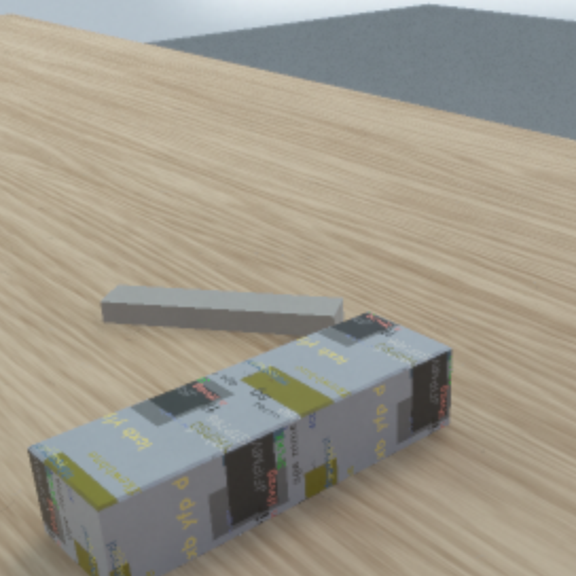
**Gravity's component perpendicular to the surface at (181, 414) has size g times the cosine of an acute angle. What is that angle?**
0 deg

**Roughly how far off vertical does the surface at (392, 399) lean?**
0 deg

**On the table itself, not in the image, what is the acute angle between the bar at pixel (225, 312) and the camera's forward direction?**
74 deg

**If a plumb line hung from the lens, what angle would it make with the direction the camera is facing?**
67 deg

